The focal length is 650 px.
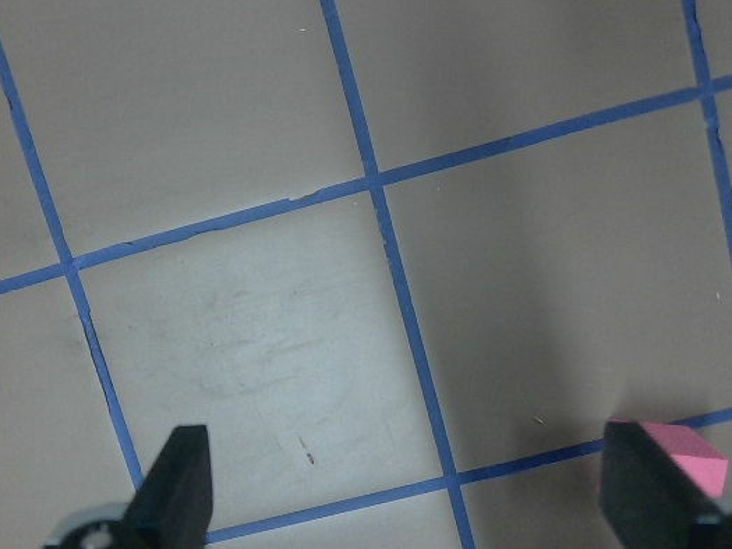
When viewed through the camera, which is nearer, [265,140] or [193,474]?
[193,474]

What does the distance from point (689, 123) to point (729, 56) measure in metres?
0.052

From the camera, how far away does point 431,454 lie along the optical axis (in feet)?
1.635

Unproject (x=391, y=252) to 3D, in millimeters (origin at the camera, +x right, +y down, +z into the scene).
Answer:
(18, -16, 478)

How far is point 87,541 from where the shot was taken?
0.096m

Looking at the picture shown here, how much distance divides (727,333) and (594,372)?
9.9cm

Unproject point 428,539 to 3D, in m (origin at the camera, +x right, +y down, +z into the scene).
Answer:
(0.049, 0.208, 0.509)

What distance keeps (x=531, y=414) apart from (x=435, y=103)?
9.47 inches

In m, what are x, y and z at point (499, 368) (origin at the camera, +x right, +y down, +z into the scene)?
(0.100, 0.070, 0.488)

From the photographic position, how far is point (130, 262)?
0.484m

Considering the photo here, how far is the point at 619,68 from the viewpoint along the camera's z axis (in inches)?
17.95

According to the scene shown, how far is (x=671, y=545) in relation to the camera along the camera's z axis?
11.2 centimetres

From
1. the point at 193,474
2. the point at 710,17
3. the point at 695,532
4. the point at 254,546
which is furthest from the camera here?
the point at 254,546

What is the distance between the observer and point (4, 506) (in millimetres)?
514

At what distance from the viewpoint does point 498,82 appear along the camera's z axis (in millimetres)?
460

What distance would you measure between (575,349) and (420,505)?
0.553ft

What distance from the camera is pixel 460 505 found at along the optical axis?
1.652 ft

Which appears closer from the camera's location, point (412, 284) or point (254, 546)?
point (412, 284)

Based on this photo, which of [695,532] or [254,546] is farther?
[254,546]

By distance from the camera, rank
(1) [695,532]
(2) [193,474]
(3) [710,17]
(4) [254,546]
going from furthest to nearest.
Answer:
(4) [254,546]
(3) [710,17]
(2) [193,474]
(1) [695,532]

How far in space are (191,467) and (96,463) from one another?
432 millimetres

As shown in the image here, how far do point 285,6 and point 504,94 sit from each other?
0.165 m

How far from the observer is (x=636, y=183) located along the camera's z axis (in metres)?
0.466
